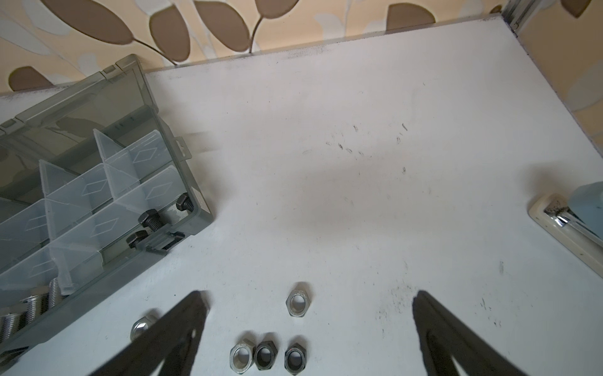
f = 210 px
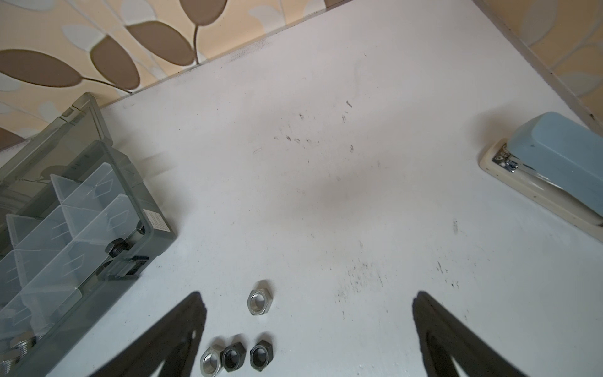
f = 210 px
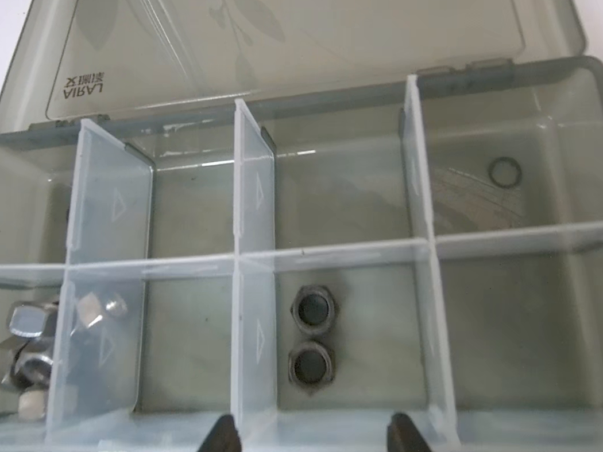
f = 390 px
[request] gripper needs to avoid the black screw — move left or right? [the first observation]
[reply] right
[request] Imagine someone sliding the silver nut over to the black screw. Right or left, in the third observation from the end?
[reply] left
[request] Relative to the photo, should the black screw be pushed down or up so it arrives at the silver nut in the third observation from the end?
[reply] down
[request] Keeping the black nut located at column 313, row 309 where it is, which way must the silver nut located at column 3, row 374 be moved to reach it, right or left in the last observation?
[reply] right
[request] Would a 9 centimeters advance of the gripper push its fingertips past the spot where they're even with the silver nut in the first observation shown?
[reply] yes
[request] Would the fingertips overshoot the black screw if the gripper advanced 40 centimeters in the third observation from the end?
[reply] yes
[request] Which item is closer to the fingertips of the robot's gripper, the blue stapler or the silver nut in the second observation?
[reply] the silver nut
